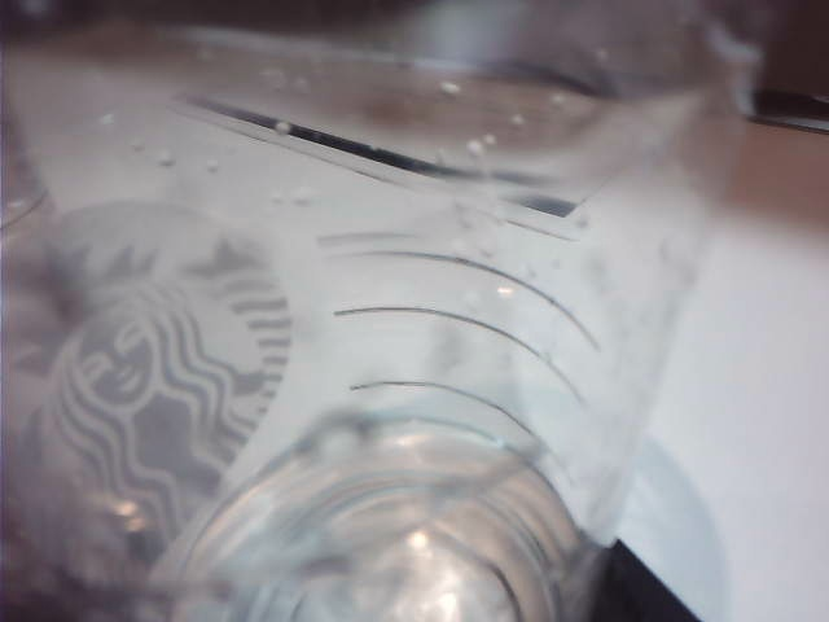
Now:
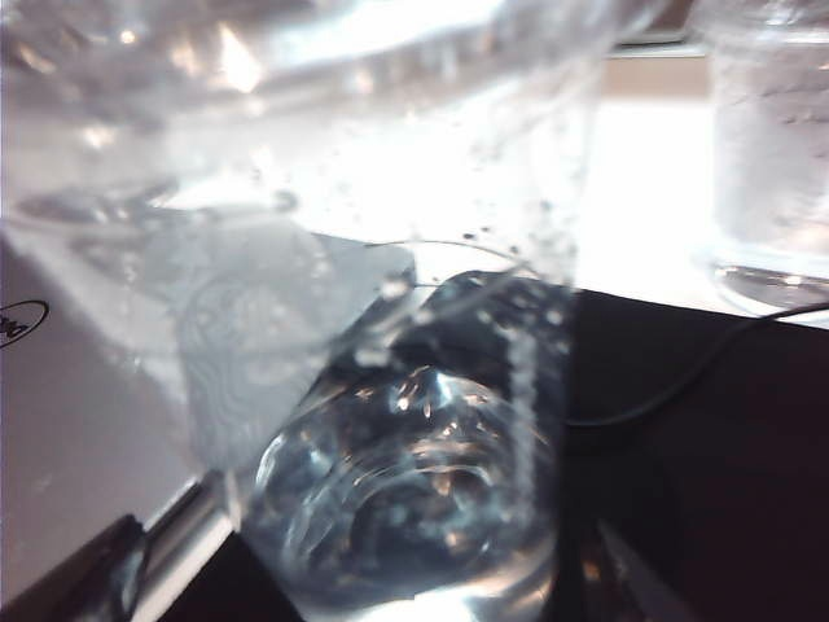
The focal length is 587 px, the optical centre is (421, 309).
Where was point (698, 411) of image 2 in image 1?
out of view
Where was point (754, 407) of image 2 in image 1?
out of view
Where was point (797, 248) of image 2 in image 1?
out of view
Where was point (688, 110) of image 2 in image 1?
out of view
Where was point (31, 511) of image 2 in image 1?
out of view
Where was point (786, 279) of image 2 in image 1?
out of view
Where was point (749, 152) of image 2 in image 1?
out of view
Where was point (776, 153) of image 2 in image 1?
out of view
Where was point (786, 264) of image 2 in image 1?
out of view
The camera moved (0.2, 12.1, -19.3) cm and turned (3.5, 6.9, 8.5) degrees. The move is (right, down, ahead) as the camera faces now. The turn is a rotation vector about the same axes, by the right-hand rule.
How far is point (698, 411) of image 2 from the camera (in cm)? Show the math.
Match in image 1: out of view, so can't triangulate
Depth: about 19.2 cm
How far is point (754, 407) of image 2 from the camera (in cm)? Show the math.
Match in image 1: out of view, so can't triangulate
Depth: about 19.0 cm
